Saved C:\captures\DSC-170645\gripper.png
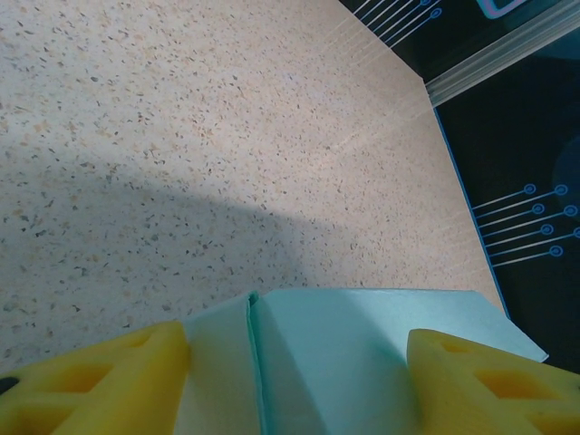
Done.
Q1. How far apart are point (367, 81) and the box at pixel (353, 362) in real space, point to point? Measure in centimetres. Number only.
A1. 45.6

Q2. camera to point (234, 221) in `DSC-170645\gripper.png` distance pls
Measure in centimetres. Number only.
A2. 21.8

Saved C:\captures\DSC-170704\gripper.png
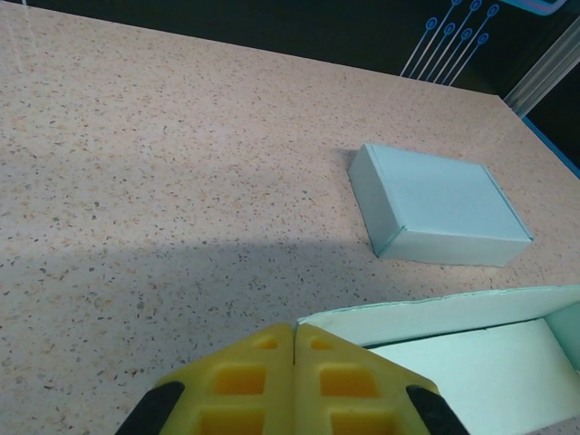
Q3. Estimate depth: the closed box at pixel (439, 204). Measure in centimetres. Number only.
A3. 31.2

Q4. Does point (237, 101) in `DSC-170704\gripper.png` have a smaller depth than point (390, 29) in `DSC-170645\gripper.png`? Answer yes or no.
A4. yes

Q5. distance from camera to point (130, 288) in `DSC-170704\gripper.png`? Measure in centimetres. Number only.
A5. 22.0

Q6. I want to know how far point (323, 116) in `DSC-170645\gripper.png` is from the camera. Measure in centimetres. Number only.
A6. 34.8

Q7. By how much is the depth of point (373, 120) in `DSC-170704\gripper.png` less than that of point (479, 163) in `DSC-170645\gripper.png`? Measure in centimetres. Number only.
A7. 20.7

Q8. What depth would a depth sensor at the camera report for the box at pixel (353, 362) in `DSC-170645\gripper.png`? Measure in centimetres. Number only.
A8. 8.3

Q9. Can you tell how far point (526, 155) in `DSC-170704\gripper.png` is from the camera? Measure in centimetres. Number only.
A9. 54.3

